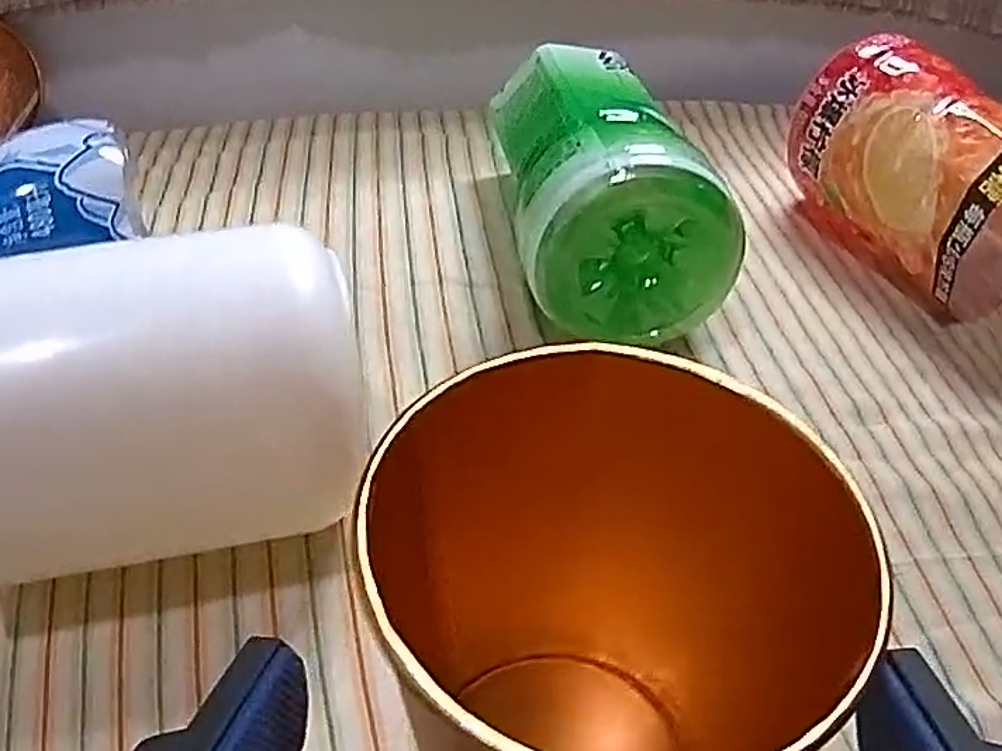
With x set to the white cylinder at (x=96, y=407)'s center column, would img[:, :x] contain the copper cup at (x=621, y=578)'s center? no
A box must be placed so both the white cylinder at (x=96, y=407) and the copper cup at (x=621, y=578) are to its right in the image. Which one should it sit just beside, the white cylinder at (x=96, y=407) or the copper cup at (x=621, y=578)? the white cylinder
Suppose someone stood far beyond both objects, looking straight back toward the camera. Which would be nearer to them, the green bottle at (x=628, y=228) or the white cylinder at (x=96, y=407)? the green bottle
